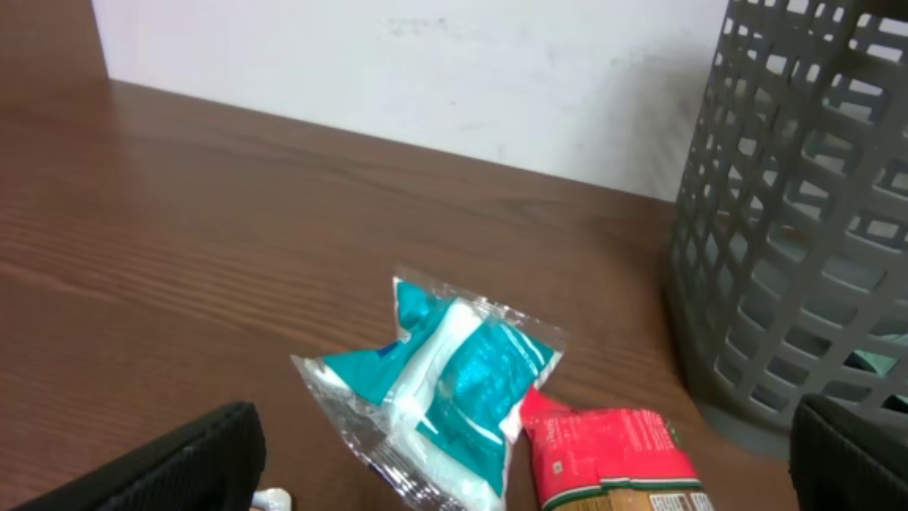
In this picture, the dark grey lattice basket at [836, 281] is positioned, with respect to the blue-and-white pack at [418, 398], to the right.
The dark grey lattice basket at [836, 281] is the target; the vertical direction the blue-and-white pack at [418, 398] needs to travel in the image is up.
